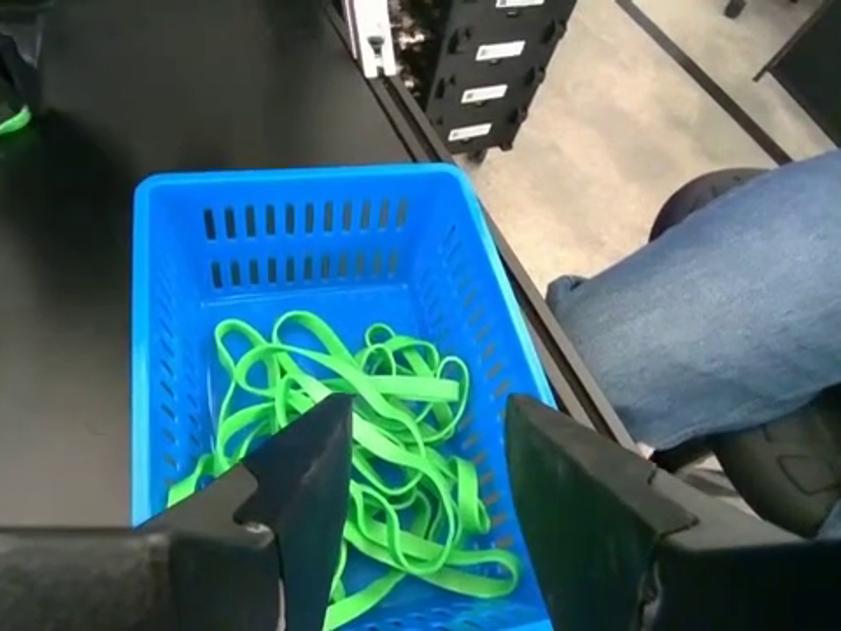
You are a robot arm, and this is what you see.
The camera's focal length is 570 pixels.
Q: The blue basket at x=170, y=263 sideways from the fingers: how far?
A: 79 millimetres to the left
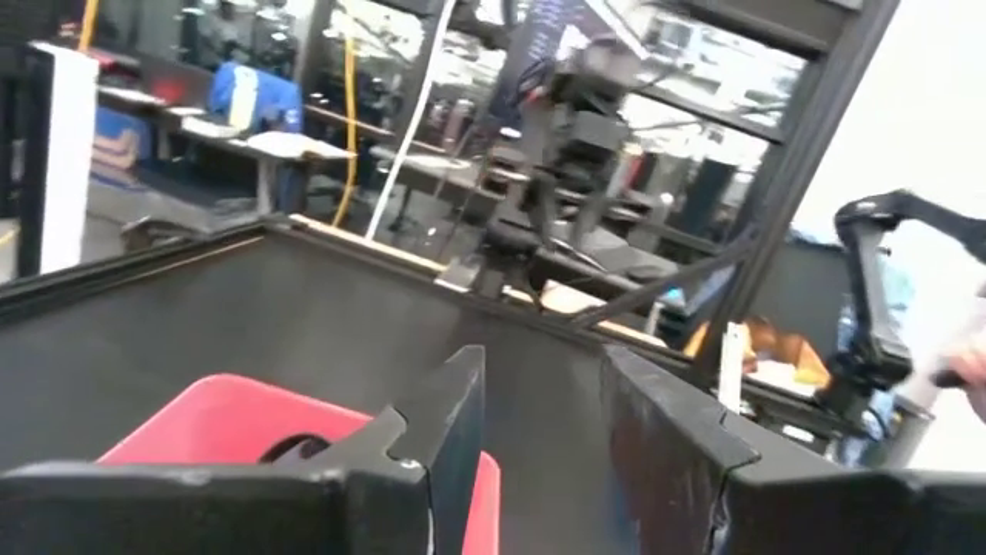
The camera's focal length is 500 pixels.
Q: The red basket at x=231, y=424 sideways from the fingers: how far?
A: 176 millimetres to the left
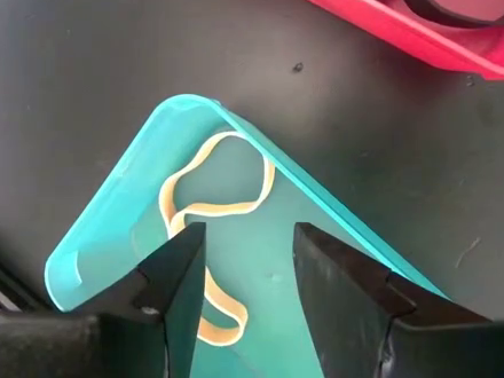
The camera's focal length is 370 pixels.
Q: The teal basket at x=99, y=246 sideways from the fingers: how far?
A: 71 millimetres to the left
